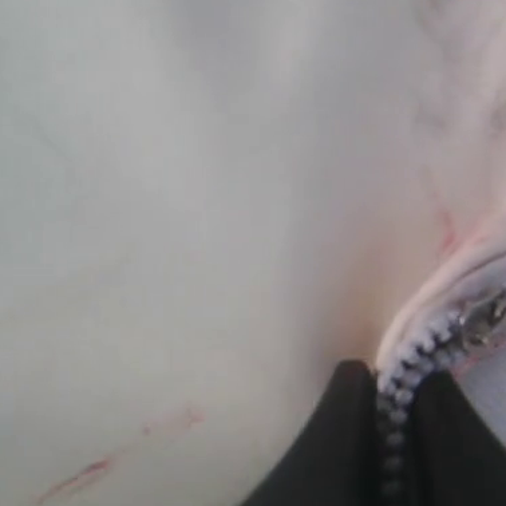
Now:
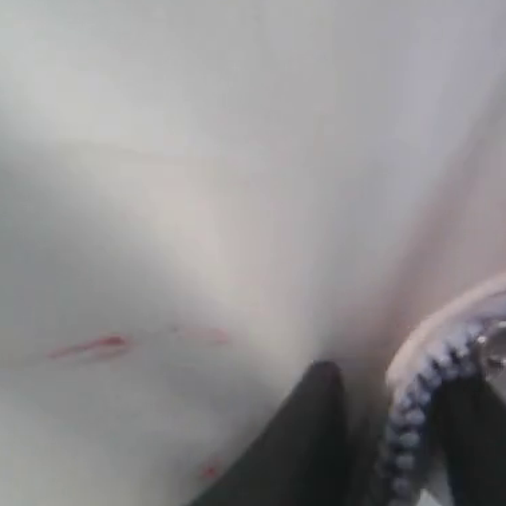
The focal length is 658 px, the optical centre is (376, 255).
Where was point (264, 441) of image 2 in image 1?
on the gripper
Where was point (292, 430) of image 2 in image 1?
on the gripper
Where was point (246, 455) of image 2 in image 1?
on the gripper
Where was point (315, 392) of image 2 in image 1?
on the gripper
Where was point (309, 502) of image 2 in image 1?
on the gripper
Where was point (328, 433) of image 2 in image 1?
on the gripper
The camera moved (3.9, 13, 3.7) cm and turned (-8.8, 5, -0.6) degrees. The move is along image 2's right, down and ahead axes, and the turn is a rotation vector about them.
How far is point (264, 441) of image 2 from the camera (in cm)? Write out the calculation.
Match in image 1: it moves with the camera, so can't triangulate
Estimated depth ≈ 9.2 cm
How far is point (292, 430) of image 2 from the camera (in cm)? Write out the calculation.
Match in image 1: it moves with the camera, so can't triangulate
Estimated depth ≈ 9.4 cm
